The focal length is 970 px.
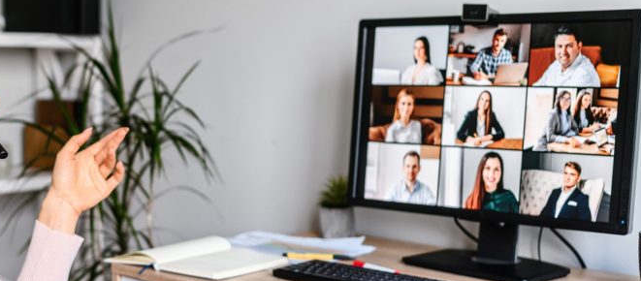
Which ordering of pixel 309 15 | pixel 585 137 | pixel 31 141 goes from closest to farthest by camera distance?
pixel 585 137
pixel 309 15
pixel 31 141

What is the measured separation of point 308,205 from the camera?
2.39m

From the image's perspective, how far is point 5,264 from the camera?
2854mm

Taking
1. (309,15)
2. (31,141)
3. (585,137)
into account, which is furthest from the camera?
(31,141)

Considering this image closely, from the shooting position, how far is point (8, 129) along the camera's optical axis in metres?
2.84

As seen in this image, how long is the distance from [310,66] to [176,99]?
51cm

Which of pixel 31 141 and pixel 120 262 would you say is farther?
pixel 31 141

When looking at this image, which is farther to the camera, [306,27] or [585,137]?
[306,27]

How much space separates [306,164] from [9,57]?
103 cm

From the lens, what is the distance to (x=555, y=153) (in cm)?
176

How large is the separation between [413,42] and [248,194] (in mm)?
777

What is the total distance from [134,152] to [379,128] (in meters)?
0.77

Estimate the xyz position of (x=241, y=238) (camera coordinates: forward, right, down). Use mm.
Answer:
(2092, -169, 212)

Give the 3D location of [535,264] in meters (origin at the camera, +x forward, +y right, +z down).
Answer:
(1.88, 0.41, 0.24)

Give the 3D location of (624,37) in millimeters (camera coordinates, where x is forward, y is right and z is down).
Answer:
(1697, 511, -174)

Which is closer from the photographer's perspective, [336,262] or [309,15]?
[336,262]

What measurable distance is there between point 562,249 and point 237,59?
99cm

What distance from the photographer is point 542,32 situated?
178 cm

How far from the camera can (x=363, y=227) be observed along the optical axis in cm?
228

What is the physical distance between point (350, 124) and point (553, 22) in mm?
641

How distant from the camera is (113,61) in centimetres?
245

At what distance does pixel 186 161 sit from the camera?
106 inches

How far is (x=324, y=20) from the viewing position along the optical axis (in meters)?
2.33
